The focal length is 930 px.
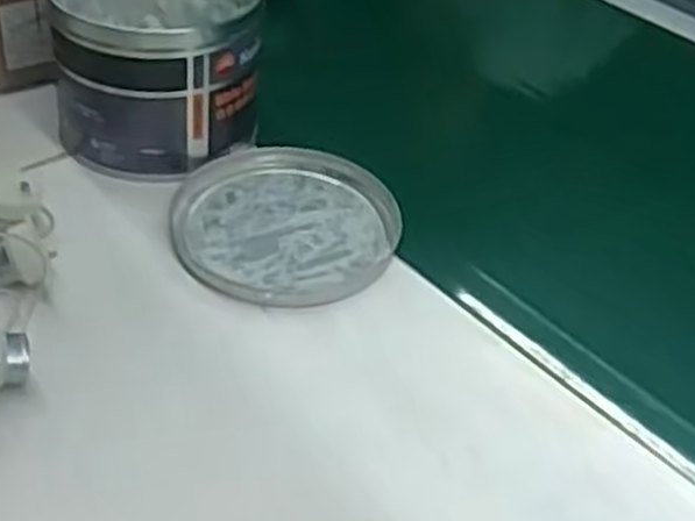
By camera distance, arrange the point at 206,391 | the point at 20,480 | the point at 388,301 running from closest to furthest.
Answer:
the point at 20,480 → the point at 206,391 → the point at 388,301

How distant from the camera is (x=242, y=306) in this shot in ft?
1.590

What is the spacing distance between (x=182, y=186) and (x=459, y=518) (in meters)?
0.262

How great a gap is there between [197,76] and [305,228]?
10.7 cm

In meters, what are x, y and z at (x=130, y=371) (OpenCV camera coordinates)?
(-0.106, 0.054, 0.450)

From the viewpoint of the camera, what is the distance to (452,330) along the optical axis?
0.482m

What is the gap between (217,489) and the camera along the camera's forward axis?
408 mm

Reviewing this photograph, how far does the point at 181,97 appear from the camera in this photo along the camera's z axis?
523 mm

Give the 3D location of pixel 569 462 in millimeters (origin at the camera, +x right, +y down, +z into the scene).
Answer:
(101, 92, 436)

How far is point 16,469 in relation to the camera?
40.8 centimetres

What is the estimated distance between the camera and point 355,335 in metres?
0.472

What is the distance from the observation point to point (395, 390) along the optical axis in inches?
17.57

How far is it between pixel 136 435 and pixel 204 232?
13.9 centimetres

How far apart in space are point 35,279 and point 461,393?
221mm

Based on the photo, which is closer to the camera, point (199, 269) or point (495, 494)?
point (495, 494)

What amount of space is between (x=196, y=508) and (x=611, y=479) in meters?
0.187

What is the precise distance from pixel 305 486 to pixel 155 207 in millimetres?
213

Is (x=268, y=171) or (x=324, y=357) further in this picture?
(x=268, y=171)

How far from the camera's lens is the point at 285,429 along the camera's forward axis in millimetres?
428

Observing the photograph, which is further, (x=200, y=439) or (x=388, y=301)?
(x=388, y=301)

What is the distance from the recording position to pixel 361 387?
446mm

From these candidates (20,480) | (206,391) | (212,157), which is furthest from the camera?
(212,157)

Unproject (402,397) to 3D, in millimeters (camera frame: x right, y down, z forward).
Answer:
(25, 64, 444)
